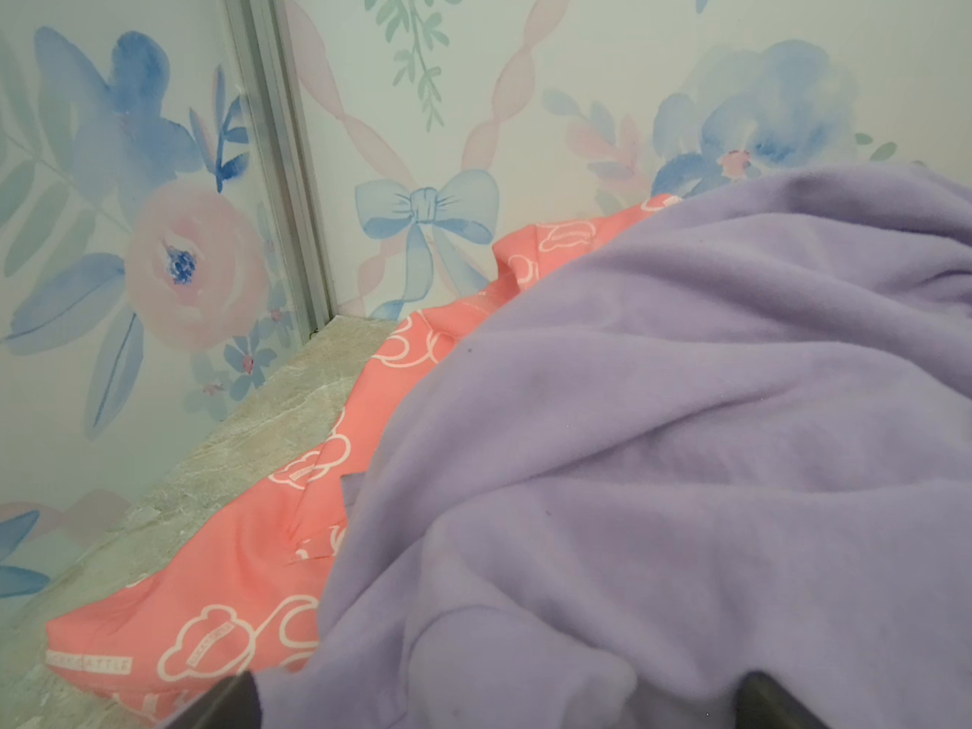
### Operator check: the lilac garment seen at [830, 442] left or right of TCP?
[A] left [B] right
[B] right

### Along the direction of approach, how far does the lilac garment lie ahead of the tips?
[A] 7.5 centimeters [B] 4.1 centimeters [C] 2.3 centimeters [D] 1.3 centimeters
[B] 4.1 centimeters

